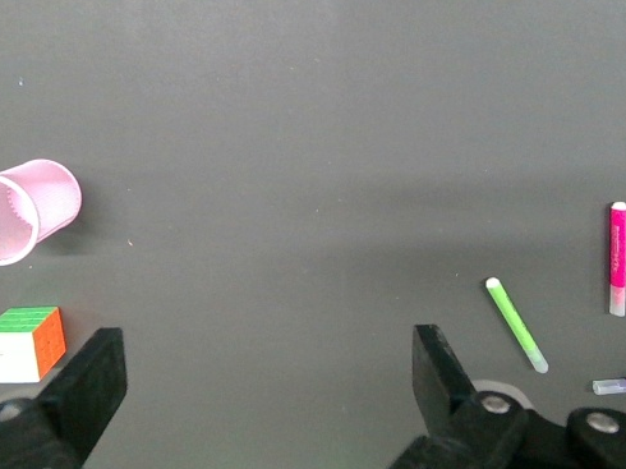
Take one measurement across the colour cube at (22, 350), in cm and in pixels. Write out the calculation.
Actual size ≈ 8.5 cm
Endpoints: (17, 309), (26, 382)
Size in the image = √((26 - 17)² + (382 - 309)²) = 74 px
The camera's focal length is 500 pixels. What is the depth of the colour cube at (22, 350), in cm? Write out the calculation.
Distance = focal length · actual size / size in the image = 500 · 8.5 / 74 = 57.4 cm
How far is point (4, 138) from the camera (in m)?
0.541
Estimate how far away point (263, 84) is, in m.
0.521
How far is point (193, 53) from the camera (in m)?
0.516
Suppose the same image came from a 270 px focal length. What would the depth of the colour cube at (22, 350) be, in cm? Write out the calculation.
Distance = focal length · actual size / size in the image = 270 · 8.5 / 74 = 31.0 cm
